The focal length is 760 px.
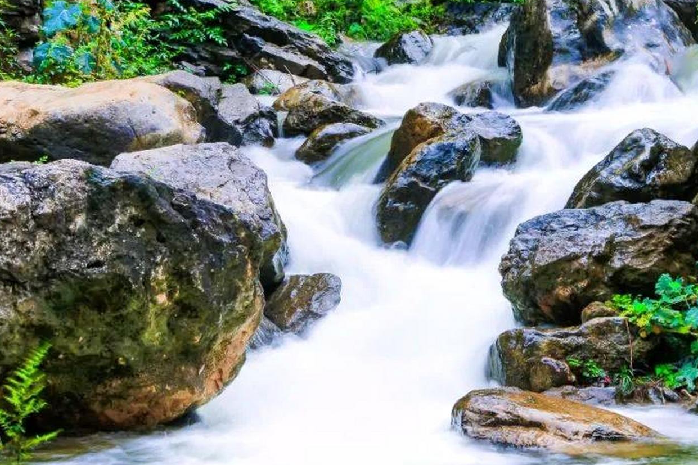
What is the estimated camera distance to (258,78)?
11.5 meters

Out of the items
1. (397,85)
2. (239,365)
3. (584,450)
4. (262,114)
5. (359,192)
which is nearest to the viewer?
(584,450)

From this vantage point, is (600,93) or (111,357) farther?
(600,93)

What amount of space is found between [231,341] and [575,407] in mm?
1958

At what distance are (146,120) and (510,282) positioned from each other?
369 centimetres

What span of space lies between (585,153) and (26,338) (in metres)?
6.57

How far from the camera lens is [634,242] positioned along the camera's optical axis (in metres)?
5.45

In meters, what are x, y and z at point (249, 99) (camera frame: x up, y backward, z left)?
(1.78, -10.12, 1.33)

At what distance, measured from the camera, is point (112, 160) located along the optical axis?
6.73 m

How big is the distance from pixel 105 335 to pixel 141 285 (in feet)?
1.00

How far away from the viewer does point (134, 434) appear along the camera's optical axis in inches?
164

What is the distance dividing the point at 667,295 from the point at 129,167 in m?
3.96

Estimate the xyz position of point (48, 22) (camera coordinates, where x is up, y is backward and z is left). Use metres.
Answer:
(2.47, -8.91, 3.52)

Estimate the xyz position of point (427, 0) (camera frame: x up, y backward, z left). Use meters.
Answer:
(4.81, -15.52, -1.62)

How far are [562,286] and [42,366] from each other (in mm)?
3530

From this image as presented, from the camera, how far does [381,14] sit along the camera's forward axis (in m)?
14.5

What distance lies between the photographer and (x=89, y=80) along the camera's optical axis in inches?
355

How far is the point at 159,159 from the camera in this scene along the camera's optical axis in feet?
19.3

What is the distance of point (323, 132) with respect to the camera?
9606mm

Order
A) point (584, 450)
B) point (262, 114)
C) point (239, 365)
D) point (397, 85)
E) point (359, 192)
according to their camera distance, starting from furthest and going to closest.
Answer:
1. point (397, 85)
2. point (262, 114)
3. point (359, 192)
4. point (239, 365)
5. point (584, 450)

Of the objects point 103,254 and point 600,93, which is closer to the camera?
point 103,254

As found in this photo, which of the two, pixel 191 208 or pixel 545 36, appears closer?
pixel 191 208

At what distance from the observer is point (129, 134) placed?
702cm
